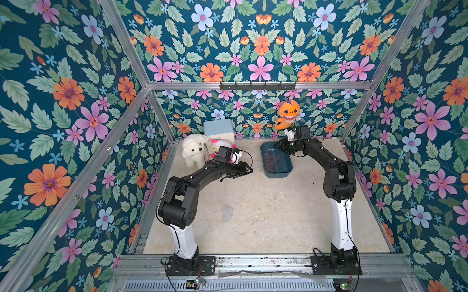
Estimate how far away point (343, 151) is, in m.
1.179
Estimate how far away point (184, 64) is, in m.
0.875
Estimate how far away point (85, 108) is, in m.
0.624
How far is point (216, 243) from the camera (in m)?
0.817
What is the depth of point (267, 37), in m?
0.788
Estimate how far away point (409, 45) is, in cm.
75.7
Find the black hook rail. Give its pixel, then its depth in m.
(265, 87), 0.939 m
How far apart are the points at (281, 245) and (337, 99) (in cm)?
85.7
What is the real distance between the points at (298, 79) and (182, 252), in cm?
94.7
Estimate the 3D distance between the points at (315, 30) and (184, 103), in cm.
76.0
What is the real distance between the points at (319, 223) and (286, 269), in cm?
26.5
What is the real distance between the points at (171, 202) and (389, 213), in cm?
99.2
